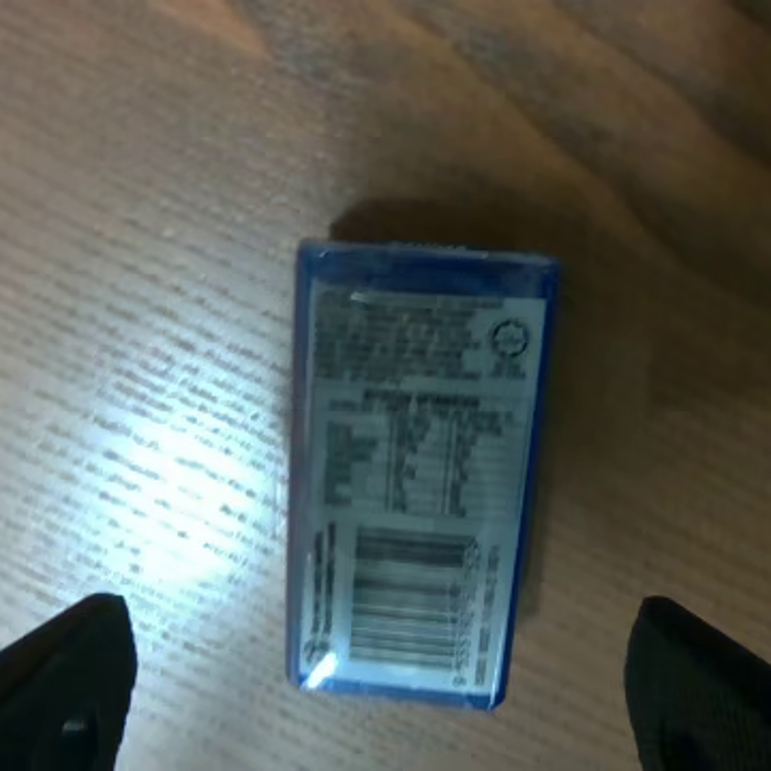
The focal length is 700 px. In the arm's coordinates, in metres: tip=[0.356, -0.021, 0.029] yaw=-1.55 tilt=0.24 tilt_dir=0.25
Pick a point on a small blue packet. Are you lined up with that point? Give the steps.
Small blue packet: pixel (420, 472)
Where the gripper would land: (374, 564)
Error right in the picture ≈ 0.007 m
Error up in the picture ≈ 0.016 m
Picture right, in the arm's axes = (cos(yaw), sin(yaw)) = (cos(-1.55), sin(-1.55)) = (0.021, -1.000)
Picture up, in the arm's axes = (-sin(yaw), cos(yaw)) = (1.000, 0.021)
Move = error right × picture right + error up × picture up = 0.007 × (0.021, -1.000) + 0.016 × (1.000, 0.021) = (0.016, -0.007) m
Target = tip + move = (0.356, -0.021) + (0.016, -0.007) = (0.372, -0.028) m
Distance to move = √(0.016² + (-0.007)²) = 0.017 m
Lined up (within 0.02 m)? 0.017 < 0.02, so yes
